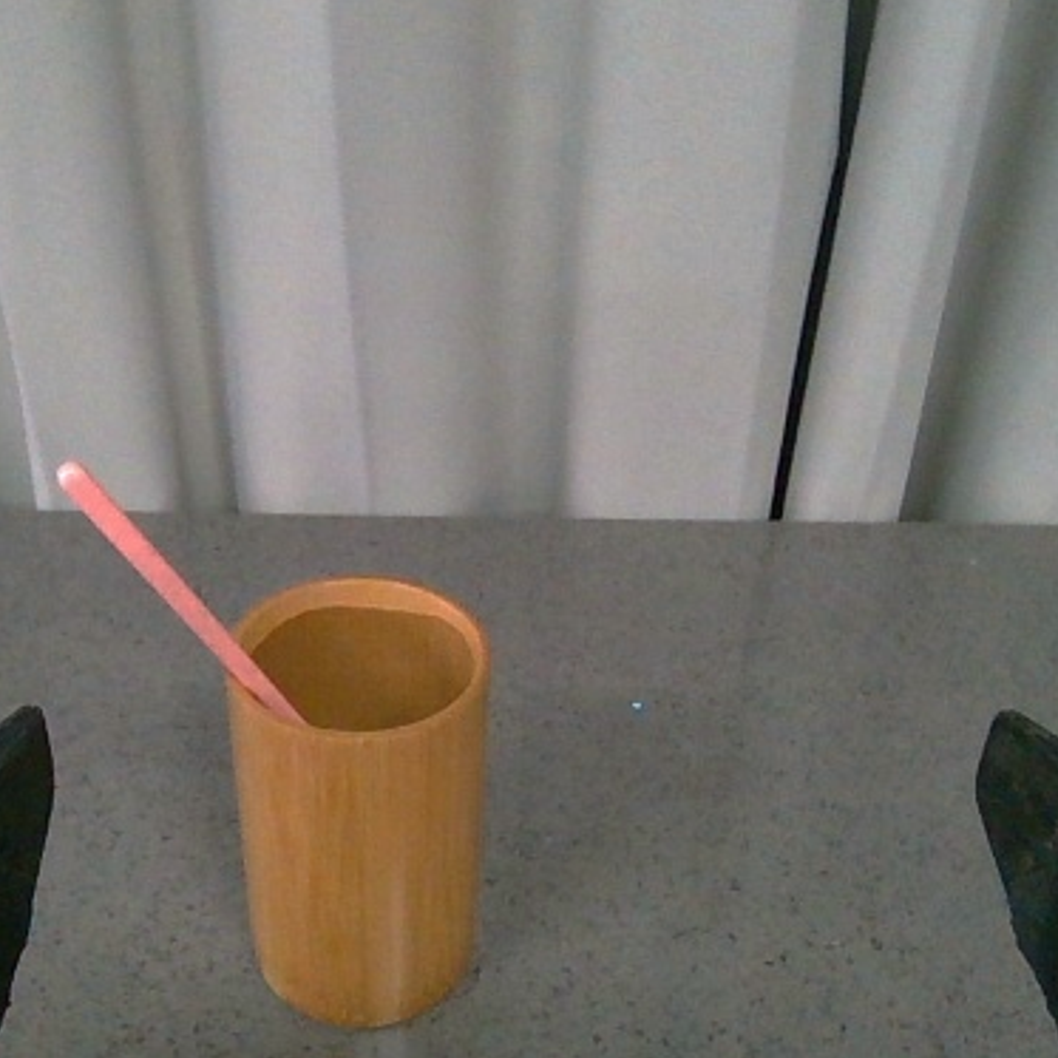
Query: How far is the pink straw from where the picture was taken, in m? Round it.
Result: About 0.28 meters
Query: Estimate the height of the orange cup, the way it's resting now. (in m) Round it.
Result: About 0.13 meters
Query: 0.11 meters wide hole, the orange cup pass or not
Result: Yes
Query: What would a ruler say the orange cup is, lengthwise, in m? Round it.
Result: About 0.15 meters
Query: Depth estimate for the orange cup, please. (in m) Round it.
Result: About 0.32 meters
